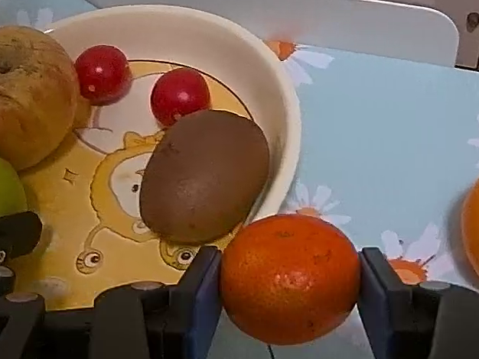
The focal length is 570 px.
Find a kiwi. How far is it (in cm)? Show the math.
Position in the image: (207, 170)
Opposite edges: (167, 238), (241, 116)
Size in the image = √((241 − 167)² + (238 − 116)²) = 143 px
True size ≈ 6.2 cm
Distance from the camera = focal length × true size / size in the image = 570 × 6.2 / 143 = 24.7 cm
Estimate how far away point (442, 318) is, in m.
0.086
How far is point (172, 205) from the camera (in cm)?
22.3
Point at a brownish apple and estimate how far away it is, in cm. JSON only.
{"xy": [8, 88], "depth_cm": 23.8}
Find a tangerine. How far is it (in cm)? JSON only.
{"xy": [288, 281], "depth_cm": 11.8}
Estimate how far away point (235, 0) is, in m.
0.324
